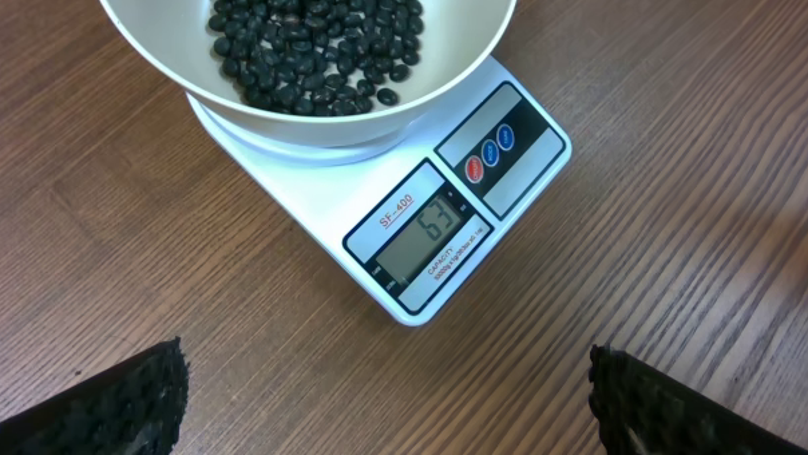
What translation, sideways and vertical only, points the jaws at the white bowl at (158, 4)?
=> Move the gripper 105 mm to the left and 72 mm up.
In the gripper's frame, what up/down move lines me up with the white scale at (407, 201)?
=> The up/down offset of the white scale at (407, 201) from the tool axis, in the gripper's frame, is 24 mm down.
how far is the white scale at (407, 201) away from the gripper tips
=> That's about 146 mm.
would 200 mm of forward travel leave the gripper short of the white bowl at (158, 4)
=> no
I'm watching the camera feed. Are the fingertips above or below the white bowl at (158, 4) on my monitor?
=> The fingertips appear below the white bowl at (158, 4) in the shot.
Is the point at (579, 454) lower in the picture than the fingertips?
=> Yes.
